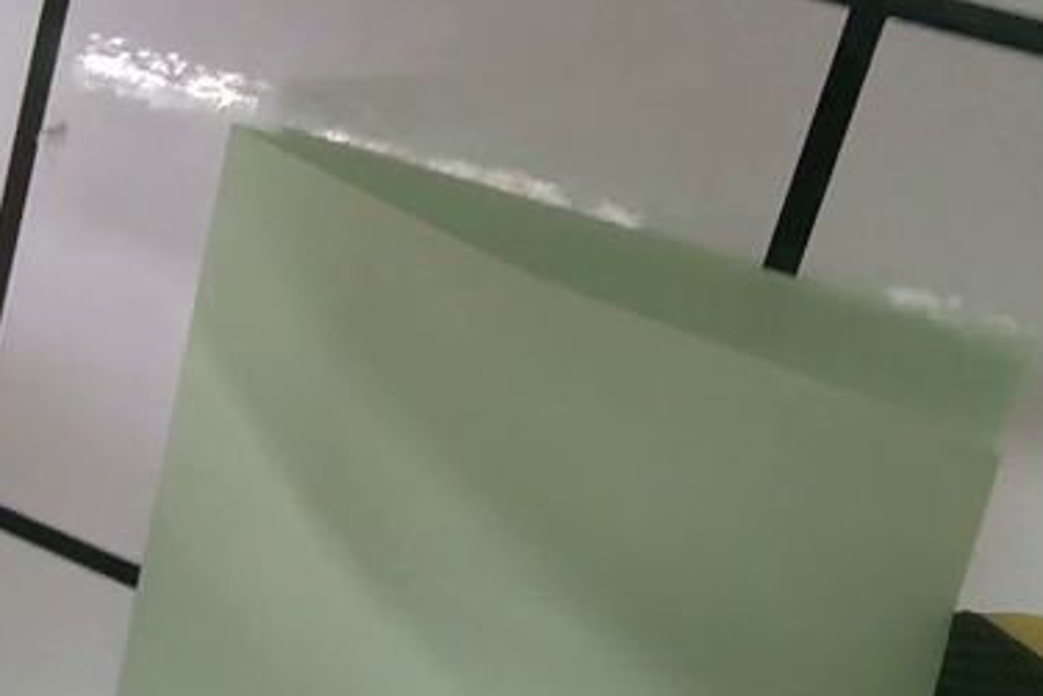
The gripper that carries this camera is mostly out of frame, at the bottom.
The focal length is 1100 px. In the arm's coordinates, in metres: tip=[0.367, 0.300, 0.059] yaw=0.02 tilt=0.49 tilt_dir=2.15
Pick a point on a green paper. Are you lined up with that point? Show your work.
Green paper: at (567, 525)
Spot straight below the gripper: (536, 529)
Offset right in the picture ~ 0.004 m
Offset up in the picture ~ 0.001 m
Picture right, in the arm's axes = (cos(yaw), sin(yaw)) = (cos(0.02), sin(0.02)) = (1.000, 0.020)
Picture up, in the arm's axes = (-sin(yaw), cos(yaw)) = (-0.020, 1.000)
Move = offset right * picture right + offset up * picture up = 0.004 * (1.000, 0.020) + 0.001 * (-0.020, 1.000) = (0.004, 0.001) m
Goal = tip + move = (0.367, 0.300) + (0.004, 0.001) = (0.371, 0.301) m
Length of the move = sqrt(0.004**2 + 0.001**2) = 0.004 m
Lined up (within 0.02 m)? 0.004 < 0.02, so yes
